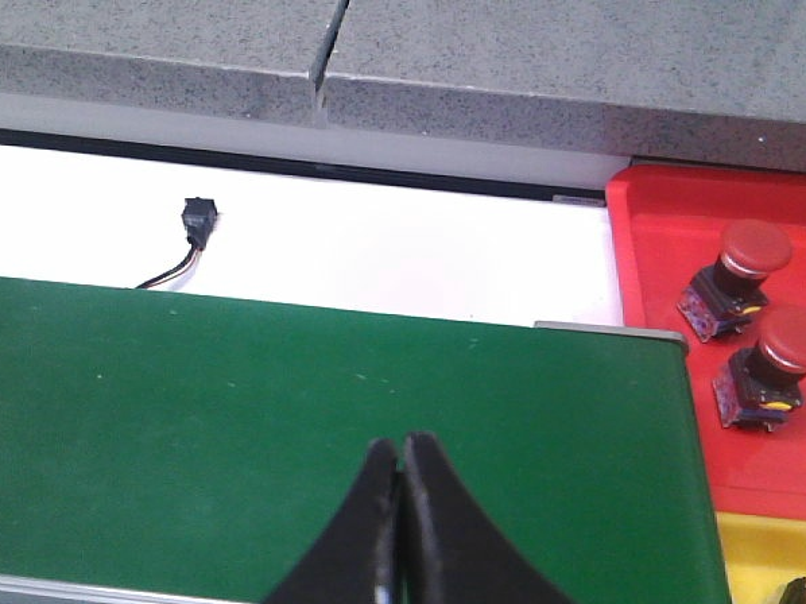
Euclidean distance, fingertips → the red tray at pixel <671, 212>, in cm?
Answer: About 43.5 centimetres.
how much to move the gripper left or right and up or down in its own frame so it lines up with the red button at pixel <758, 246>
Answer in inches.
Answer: In the gripper's frame, pointing the fingers straight at the red button at pixel <758, 246> calls for a shift of 7.8 inches to the right and 1.1 inches down.
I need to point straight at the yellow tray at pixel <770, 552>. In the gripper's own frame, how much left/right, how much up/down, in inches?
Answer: To line the gripper up with the yellow tray at pixel <770, 552> in its own frame, it should move 7.2 inches to the right and 6.4 inches down.
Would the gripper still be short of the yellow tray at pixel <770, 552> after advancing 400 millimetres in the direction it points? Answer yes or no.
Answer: No
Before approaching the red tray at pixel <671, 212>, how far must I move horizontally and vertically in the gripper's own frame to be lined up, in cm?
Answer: The sideways and vertical offset from the gripper's axis to the red tray at pixel <671, 212> is 19.6 centimetres to the right and 3.5 centimetres down.
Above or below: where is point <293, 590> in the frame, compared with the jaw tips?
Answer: In the frame, point <293, 590> is below the jaw tips.
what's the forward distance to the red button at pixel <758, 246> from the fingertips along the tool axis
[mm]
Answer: Around 269 millimetres forward.
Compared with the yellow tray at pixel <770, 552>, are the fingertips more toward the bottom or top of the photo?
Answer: The fingertips are nearer the top of the photo than the yellow tray at pixel <770, 552>.
